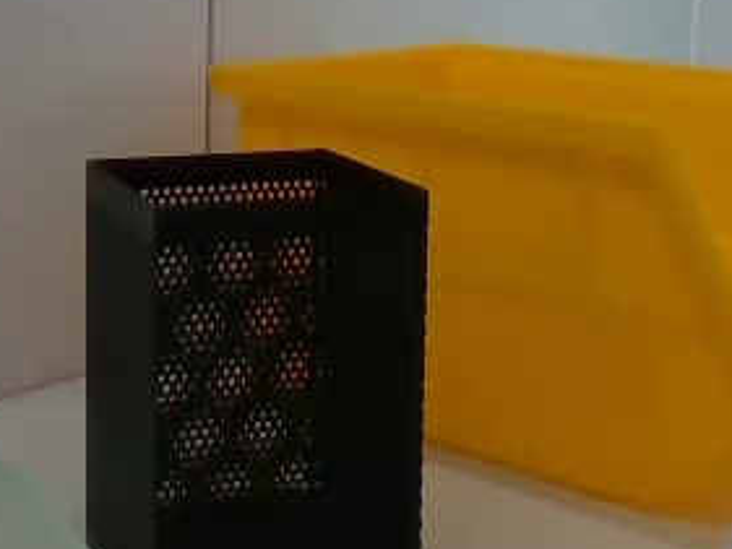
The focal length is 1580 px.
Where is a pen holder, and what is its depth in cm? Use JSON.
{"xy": [256, 391], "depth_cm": 37.7}
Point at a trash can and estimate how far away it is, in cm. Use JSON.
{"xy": [618, 287], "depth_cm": 45.1}
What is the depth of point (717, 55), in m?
0.909
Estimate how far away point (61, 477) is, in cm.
48.1
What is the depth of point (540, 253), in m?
0.468
